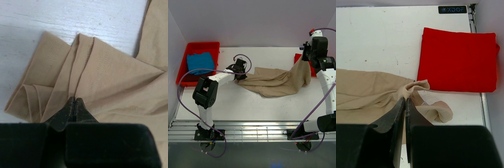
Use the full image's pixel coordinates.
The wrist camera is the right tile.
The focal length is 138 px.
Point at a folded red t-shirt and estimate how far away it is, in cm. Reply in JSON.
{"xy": [458, 59], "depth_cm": 42.9}
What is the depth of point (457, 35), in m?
0.45
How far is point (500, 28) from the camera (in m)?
0.42
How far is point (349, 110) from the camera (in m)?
0.46
